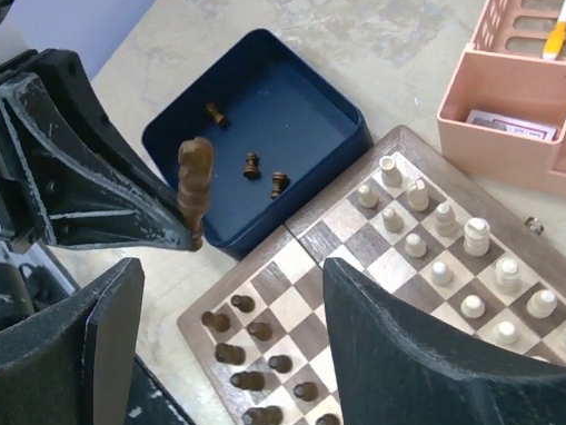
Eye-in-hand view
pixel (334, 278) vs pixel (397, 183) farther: Pixel (397, 183).
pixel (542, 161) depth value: 371 millimetres.
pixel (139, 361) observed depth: 495 millimetres.
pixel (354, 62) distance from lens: 528 millimetres.
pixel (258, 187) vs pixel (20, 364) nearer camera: Pixel (20, 364).
